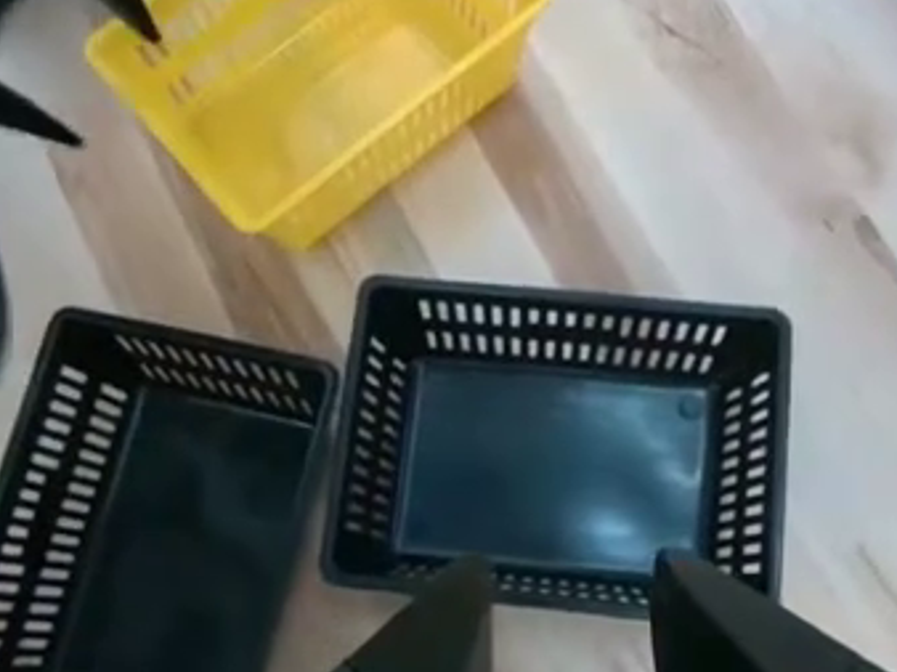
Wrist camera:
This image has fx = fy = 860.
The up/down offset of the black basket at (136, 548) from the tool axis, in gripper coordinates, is 11 cm down.
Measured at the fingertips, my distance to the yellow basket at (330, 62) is 35 cm.
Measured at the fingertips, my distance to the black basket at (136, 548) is 29 cm.
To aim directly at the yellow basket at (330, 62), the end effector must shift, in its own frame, up.
